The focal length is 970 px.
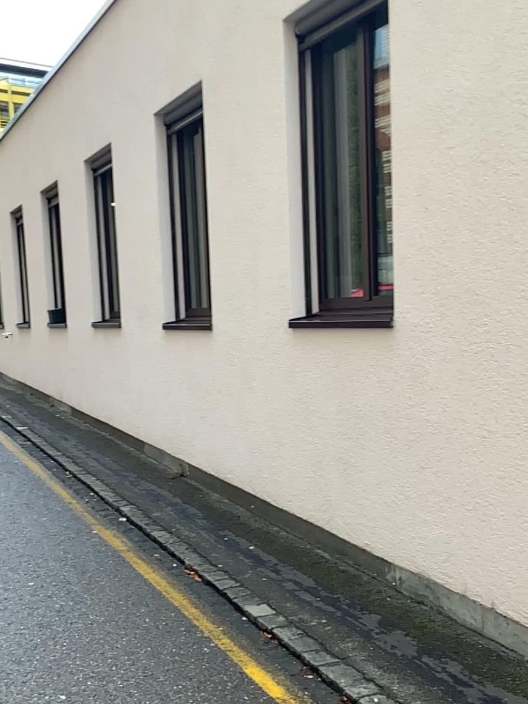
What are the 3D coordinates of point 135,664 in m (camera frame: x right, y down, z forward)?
(-0.54, 1.32, 3.99)

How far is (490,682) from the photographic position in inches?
145

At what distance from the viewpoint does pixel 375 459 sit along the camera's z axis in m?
4.95

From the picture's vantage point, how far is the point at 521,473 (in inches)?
153

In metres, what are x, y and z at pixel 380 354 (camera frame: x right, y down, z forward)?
(0.59, 0.02, 4.89)

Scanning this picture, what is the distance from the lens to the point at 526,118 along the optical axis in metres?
3.74

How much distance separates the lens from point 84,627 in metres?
4.40

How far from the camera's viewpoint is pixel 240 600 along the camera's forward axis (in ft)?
15.9

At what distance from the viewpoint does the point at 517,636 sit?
13.1 ft

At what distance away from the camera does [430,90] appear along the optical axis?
4351 millimetres

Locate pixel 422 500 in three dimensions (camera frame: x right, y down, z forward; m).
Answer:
(0.75, 0.71, 4.58)

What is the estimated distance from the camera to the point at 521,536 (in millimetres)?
3921
